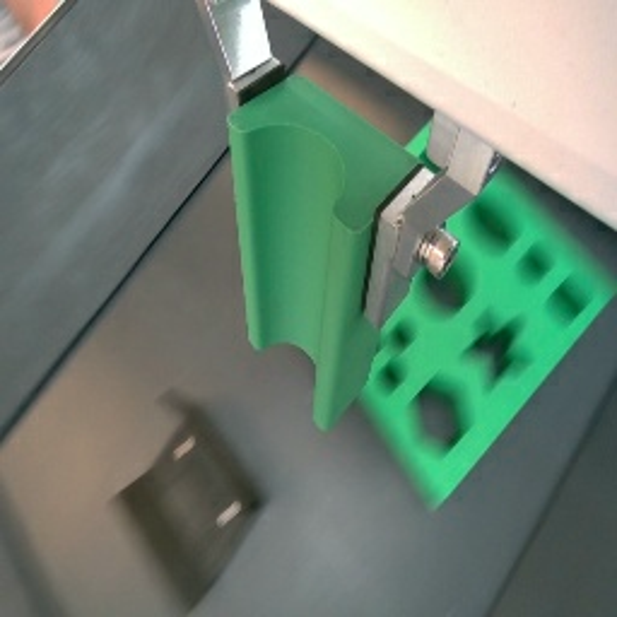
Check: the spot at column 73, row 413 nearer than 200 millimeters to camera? no
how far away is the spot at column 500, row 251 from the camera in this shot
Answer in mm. Around 389 millimeters.
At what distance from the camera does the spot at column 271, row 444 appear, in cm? It's roughly 42.3 centimeters from the lens.
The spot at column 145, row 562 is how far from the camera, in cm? About 41.0 centimeters from the camera.
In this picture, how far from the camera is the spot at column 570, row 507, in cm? I'd estimate 35.2 centimeters.
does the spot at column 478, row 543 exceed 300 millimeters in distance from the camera yes
